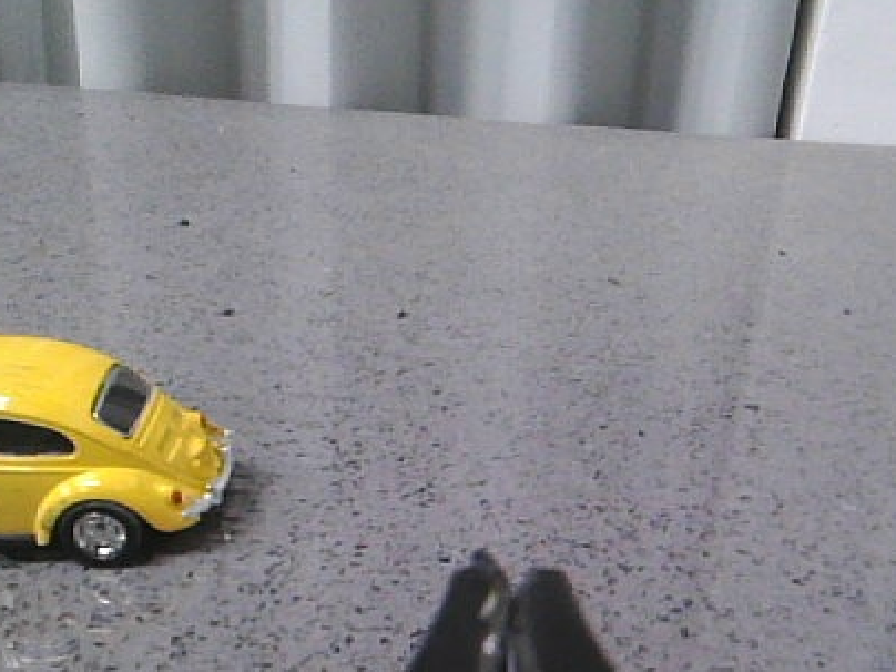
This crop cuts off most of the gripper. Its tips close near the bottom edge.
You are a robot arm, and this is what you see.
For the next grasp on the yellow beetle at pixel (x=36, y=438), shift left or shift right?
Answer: left
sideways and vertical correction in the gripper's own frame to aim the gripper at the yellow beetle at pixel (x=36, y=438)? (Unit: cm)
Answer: left 10.5, then down 3.4
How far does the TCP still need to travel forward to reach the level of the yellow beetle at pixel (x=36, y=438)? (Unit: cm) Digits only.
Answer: 12.5
